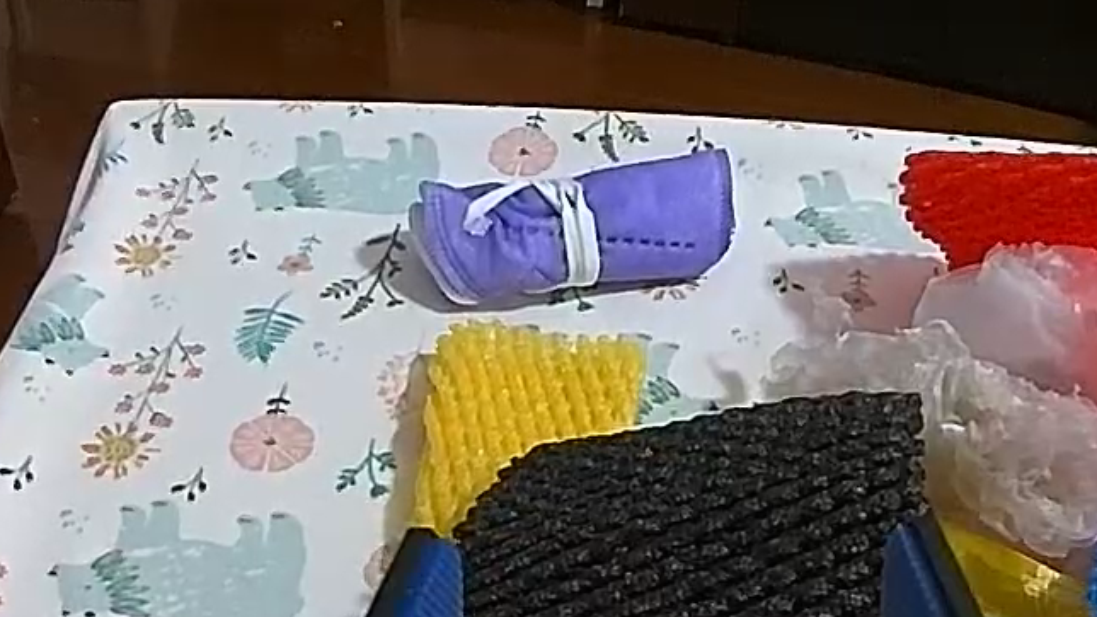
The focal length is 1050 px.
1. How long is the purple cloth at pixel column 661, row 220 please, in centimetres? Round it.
10 centimetres
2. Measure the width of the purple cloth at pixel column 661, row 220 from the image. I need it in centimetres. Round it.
3 centimetres
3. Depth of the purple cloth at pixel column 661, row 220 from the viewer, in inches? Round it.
13 inches
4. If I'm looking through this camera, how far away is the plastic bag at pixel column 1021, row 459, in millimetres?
215 millimetres
